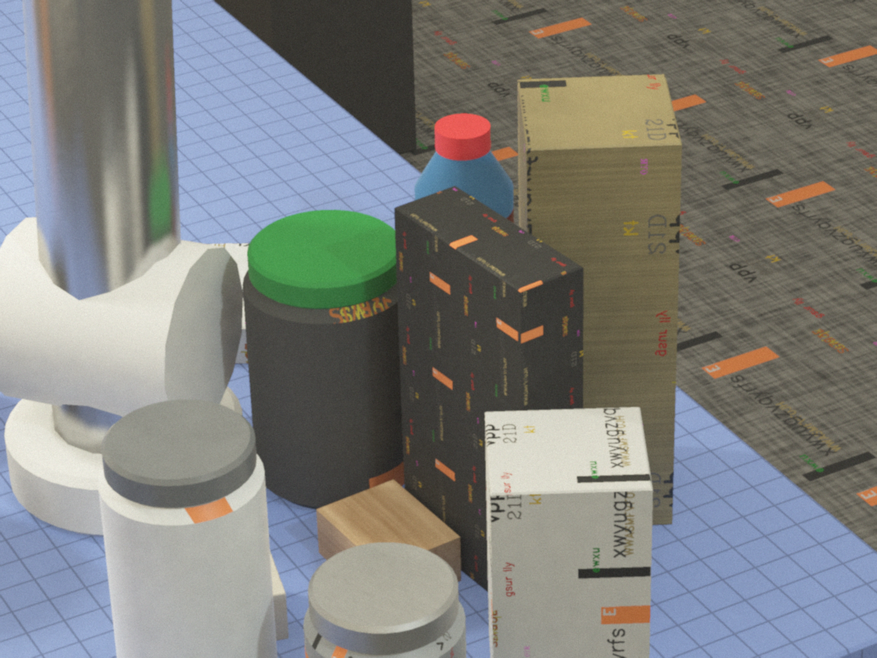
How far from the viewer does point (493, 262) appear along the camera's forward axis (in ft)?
3.98

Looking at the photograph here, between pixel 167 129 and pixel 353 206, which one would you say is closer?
pixel 167 129

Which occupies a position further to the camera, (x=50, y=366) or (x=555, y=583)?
(x=50, y=366)

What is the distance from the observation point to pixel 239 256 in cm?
154.4

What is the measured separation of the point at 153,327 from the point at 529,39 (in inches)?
86.34

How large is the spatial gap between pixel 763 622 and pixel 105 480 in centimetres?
32.8

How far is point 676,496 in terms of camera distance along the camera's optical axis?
137.2cm

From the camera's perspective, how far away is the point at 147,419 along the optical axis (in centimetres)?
117.0

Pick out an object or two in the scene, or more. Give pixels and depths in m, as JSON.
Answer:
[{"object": "box", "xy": [476, 348], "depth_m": 1.238}]

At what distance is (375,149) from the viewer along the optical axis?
5.595 feet

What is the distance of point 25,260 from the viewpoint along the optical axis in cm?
132.7

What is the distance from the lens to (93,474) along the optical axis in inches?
52.69

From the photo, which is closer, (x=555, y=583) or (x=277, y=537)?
(x=555, y=583)

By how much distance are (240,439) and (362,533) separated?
16.7 cm

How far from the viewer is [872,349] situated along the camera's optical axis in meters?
2.79

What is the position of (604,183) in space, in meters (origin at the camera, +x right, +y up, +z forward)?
(0.076, 0.067, 1.248)

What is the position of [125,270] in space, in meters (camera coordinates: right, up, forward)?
(-0.151, 0.028, 1.305)

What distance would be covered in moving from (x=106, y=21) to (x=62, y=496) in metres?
0.25
